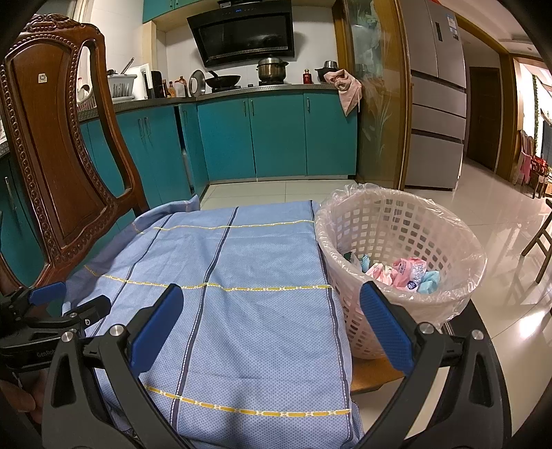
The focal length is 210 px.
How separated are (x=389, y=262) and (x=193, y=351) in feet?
1.402

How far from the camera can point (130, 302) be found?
25.6 cm

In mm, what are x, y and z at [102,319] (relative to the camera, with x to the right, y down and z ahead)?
(-257, 144, 219)

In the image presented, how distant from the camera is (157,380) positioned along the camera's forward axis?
0.510ft

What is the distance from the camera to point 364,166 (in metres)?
1.489

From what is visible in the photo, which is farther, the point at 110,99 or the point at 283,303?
the point at 110,99

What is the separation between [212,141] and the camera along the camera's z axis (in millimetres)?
1615

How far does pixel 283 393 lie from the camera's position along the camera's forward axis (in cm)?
14.4

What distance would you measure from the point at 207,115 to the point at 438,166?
2.005m

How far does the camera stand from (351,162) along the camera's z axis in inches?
64.90

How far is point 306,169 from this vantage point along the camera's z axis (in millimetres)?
1712

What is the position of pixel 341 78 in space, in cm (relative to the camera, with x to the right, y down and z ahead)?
(51.5, -110.4, 127.9)

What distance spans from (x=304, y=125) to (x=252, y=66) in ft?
2.828

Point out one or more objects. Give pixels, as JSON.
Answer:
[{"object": "white plastic lattice basket", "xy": [357, 314]}]

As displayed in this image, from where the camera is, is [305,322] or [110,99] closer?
[305,322]

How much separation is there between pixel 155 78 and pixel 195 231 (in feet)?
4.652

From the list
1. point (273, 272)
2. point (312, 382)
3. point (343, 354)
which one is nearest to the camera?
point (312, 382)

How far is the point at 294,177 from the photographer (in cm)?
175.9
